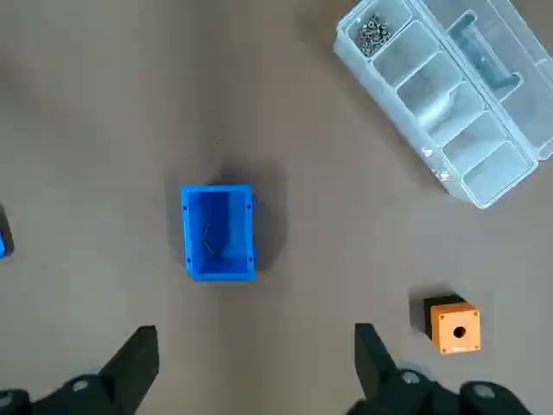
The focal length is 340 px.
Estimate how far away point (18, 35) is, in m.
0.579
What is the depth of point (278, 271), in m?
0.635
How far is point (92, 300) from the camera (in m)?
0.654
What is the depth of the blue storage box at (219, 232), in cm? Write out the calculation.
Actual size ≈ 11.2 cm
Endpoints: (184, 234), (252, 232)
Size in the image = √((252 − 184)² + (234 − 232)²) = 68 px
Depth = focal length × actual size / size in the image = 340 × 11.2 / 68 = 56.0 cm
